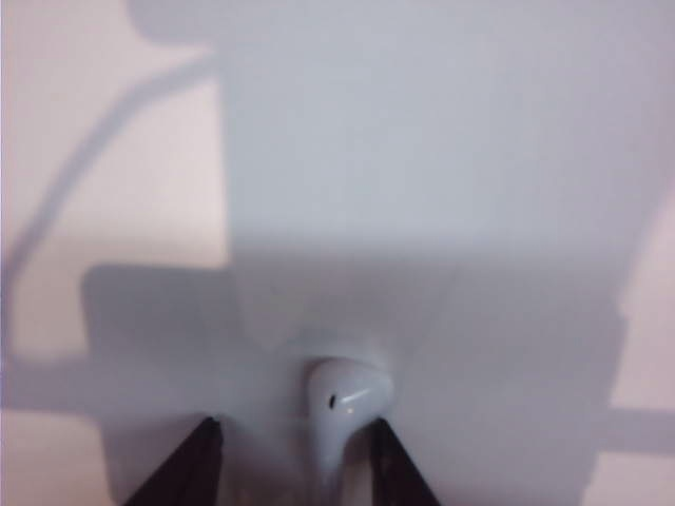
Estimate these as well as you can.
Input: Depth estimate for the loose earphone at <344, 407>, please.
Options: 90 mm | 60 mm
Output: 90 mm
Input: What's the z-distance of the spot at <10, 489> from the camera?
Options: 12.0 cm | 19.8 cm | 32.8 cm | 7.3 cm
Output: 12.0 cm
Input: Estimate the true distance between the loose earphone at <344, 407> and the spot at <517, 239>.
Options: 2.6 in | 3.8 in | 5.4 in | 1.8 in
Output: 1.8 in
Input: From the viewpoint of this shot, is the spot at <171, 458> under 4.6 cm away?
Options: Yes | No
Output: No
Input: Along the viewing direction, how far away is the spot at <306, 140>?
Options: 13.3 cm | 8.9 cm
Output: 8.9 cm
